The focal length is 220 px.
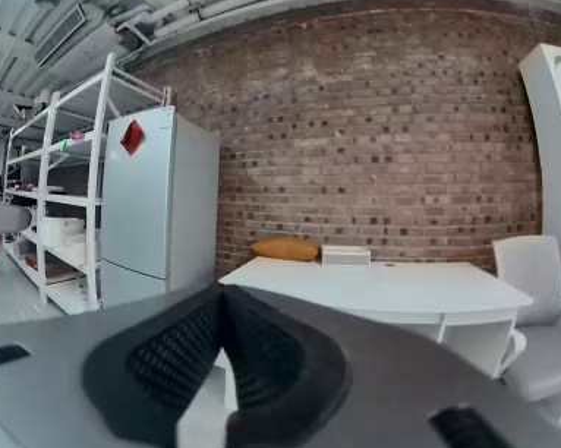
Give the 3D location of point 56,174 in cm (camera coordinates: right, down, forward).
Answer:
(-302.9, -53.6, 202.4)

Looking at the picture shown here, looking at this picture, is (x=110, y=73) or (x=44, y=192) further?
(x=44, y=192)

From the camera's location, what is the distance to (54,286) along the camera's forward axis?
138.9cm

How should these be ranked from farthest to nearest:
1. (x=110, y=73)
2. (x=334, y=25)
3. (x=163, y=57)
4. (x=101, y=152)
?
(x=163, y=57), (x=334, y=25), (x=101, y=152), (x=110, y=73)

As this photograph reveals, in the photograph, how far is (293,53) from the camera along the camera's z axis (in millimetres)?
1313

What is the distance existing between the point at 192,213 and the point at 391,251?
1.17 m

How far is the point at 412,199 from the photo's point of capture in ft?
4.18

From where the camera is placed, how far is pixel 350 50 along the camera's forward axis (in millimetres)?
1234

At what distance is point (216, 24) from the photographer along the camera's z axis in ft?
4.47

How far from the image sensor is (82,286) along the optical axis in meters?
1.56

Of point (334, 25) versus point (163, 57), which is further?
point (163, 57)

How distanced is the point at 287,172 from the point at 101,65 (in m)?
2.43

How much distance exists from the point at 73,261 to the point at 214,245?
934 mm

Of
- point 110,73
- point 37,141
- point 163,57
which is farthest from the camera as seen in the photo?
point 37,141

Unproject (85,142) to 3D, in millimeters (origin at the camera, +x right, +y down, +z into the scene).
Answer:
(-1237, -481, 1007)

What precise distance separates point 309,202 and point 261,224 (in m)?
0.34

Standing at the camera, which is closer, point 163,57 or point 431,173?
point 431,173

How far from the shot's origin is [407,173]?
1263 millimetres

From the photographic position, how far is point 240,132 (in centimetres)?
144.9

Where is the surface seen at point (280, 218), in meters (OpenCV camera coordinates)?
(0.001, -0.032, 1.448)

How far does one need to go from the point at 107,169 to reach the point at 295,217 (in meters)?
1.18

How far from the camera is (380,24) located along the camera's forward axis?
116.8cm

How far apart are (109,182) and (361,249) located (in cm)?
148.6
